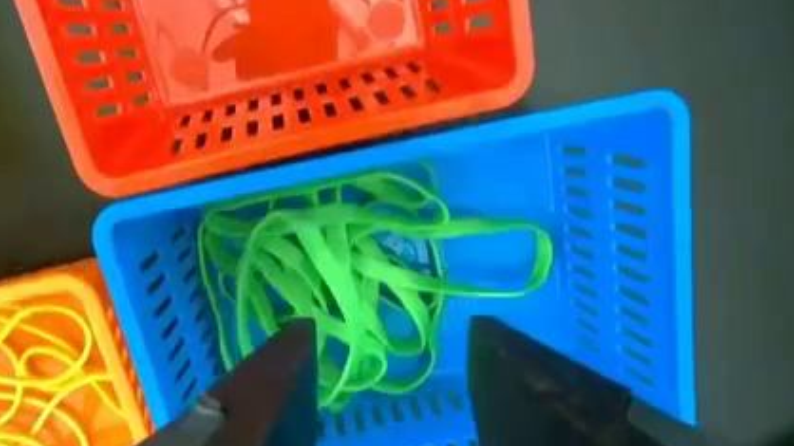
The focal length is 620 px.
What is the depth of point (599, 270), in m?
0.203
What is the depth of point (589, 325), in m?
0.216
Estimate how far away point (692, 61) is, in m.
0.208
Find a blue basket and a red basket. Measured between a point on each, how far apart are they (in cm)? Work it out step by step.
Blue basket: pixel (578, 169), depth ≈ 19.9 cm
Red basket: pixel (247, 44), depth ≈ 19.4 cm
Gap across the image ≈ 11.3 cm
Depth gap = 19.9 − 19.4 = 0.5 cm
Distance = √(gap across the image² + depth gap²) = √(11.3² + 0.5²) = 11.3 cm
